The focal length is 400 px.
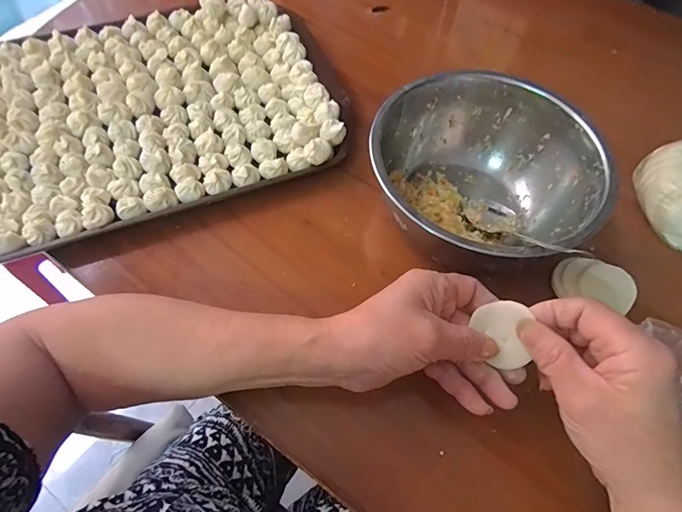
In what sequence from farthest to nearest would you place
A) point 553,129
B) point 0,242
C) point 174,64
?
point 174,64, point 553,129, point 0,242

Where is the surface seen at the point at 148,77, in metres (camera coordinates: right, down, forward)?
(-0.211, -0.193, 0.440)

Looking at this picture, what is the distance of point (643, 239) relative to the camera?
415mm

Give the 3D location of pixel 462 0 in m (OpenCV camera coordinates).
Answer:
(0.237, -0.504, 0.846)

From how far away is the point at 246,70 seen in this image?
0.45 meters

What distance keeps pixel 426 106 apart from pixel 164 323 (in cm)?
29.9

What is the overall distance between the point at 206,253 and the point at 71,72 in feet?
0.90

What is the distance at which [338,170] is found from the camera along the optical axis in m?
0.40

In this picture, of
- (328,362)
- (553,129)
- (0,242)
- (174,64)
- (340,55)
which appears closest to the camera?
(328,362)

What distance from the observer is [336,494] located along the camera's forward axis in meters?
0.28

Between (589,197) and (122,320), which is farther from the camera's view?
(589,197)

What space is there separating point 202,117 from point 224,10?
17.1cm

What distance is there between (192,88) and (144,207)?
0.16m

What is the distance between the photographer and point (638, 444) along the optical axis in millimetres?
214

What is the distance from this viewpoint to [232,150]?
0.40 metres

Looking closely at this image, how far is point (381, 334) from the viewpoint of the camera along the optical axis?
247 mm

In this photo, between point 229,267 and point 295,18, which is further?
point 295,18

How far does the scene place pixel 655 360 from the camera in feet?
0.72

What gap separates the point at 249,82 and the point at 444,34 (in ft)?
2.01

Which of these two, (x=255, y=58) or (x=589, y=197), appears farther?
(x=255, y=58)

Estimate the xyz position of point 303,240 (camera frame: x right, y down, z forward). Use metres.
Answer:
(-0.036, -0.014, 0.373)

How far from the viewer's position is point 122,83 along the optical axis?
0.43 meters

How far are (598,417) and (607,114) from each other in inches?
35.16
